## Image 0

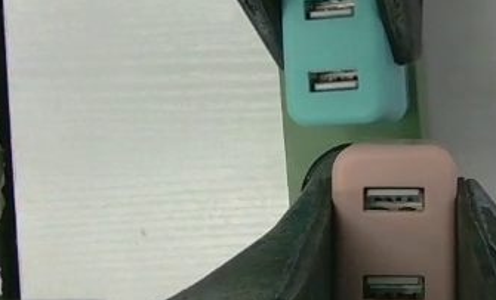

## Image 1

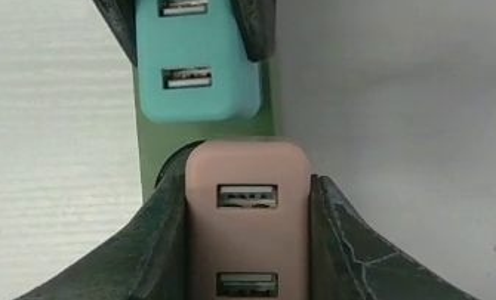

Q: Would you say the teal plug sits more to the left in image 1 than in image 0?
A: yes
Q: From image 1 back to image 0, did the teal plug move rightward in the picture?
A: yes
